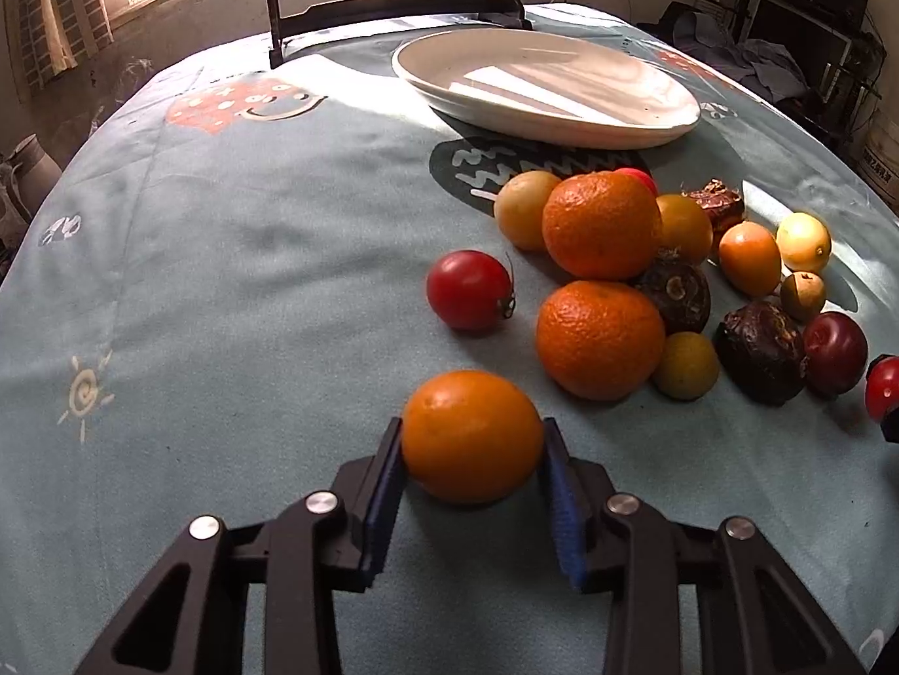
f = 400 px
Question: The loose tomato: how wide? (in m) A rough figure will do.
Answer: 0.03

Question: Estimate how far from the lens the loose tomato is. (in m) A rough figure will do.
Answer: 0.14

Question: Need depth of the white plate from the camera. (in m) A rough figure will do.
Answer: 0.31

